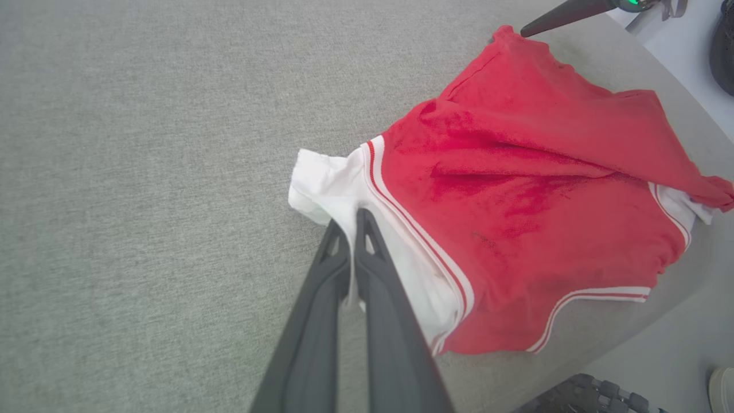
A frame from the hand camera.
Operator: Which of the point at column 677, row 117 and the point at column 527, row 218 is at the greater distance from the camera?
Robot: The point at column 677, row 117
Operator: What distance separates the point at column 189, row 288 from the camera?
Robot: 15.9 cm
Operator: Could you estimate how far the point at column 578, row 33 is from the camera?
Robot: 39.3 cm
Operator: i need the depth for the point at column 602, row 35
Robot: 41.3 cm
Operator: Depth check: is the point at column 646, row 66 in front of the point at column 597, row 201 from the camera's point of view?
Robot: No
